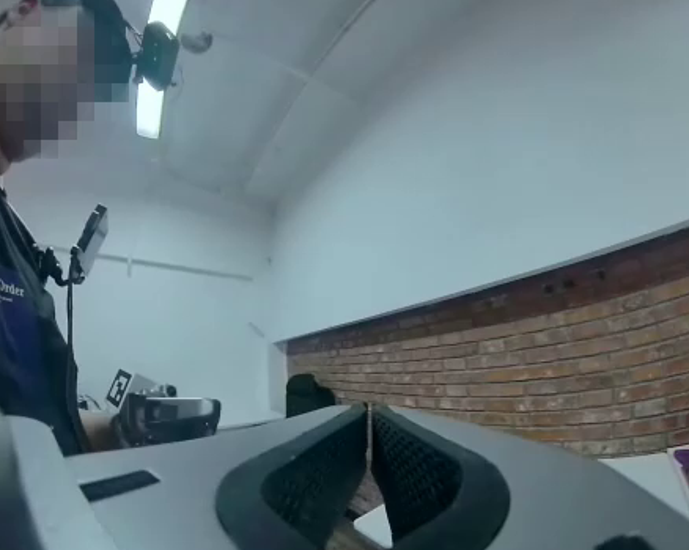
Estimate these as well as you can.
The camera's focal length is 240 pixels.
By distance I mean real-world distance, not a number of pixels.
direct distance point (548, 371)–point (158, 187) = 355.2 cm
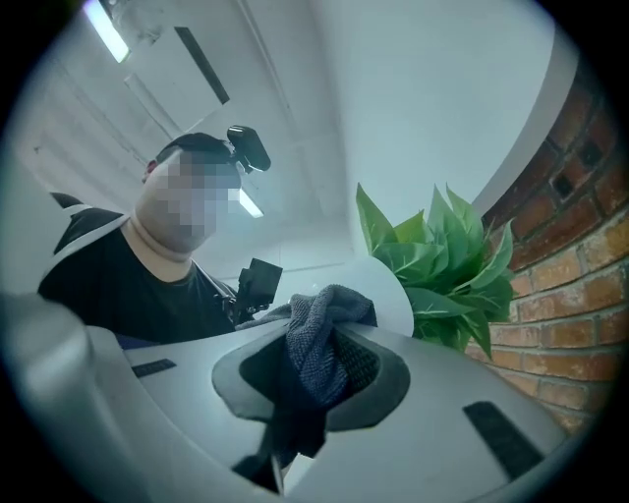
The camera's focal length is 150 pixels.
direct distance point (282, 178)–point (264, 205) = 80.3 cm
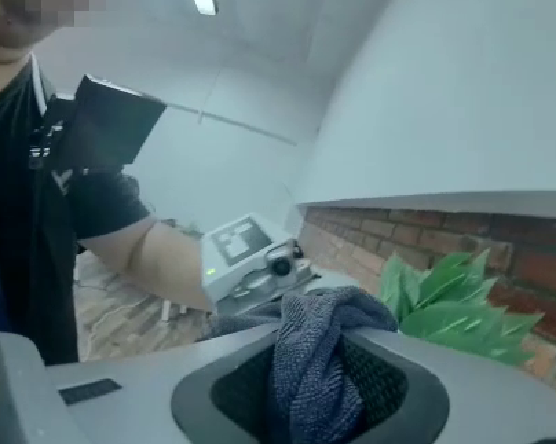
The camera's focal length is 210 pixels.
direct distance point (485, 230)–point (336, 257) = 75.2 cm
